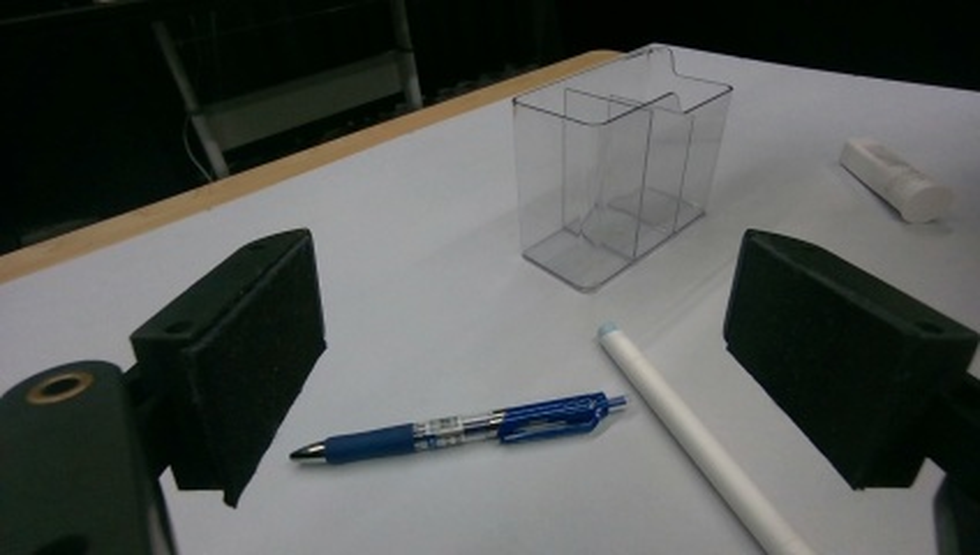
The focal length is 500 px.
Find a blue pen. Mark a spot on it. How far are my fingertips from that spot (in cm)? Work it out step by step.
Where the fingertips would meet: at (534, 286), depth ≈ 11.2 cm
Blue pen: at (562, 417), depth ≈ 22.2 cm
Forward = object depth − fingertip depth = 22.2 − 11.2 = 11.0 cm
Right of the fingertips ≈ 2.2 cm
Down from the fingertips ≈ 6.0 cm
Total distance = √(forward² + right² + down²) = √(11.0² + 2.2² + 6.0²) = 12.7 cm
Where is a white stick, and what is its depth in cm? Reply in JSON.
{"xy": [676, 412], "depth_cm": 21.3}
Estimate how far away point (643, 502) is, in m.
0.194
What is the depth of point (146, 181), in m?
1.707
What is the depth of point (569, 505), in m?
0.197
